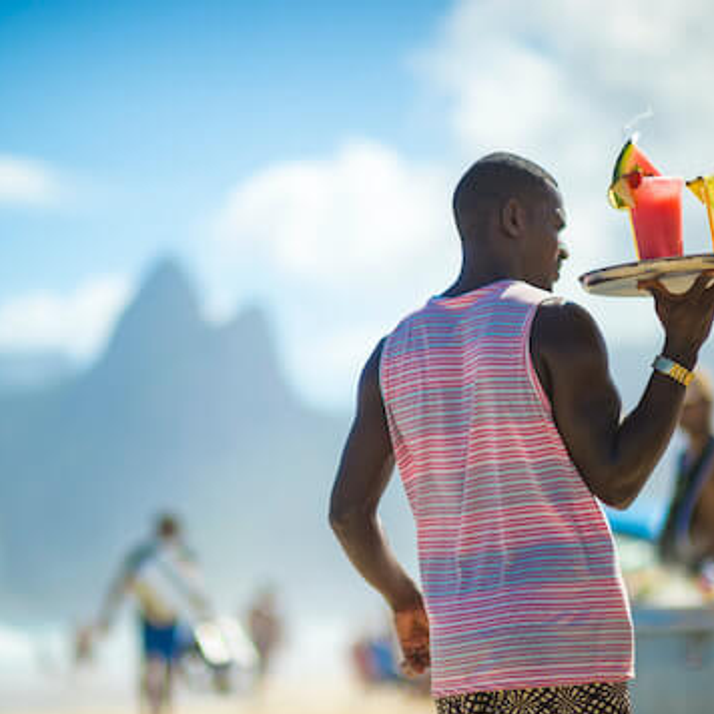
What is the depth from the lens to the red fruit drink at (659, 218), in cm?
269.1
